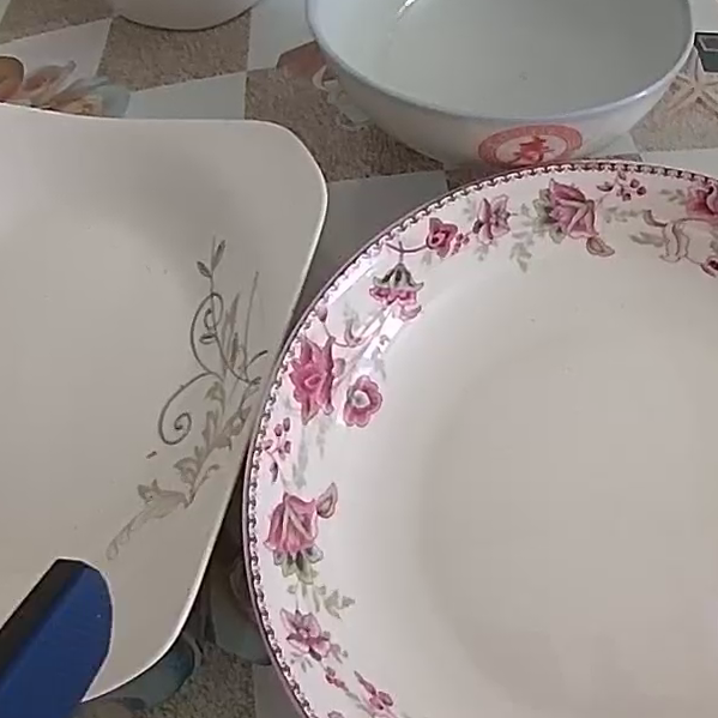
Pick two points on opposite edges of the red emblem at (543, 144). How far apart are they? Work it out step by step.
Real size ≈ 2.7 cm
Opposite edges: (478, 150), (582, 141)
Size in the image = √((582 − 478)² + (150 − 141)²) = 104 px
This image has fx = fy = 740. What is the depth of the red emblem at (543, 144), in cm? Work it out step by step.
Depth = focal length × real size ÷ size in the image = 740 × 2.7 ÷ 104 = 19.2 cm
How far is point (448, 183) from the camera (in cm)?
23.1
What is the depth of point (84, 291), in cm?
21.2
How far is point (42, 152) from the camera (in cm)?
22.2
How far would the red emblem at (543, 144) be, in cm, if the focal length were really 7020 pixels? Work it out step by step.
Depth = focal length × real size ÷ size in the image = 7020 × 2.7 ÷ 104 = 182.2 cm
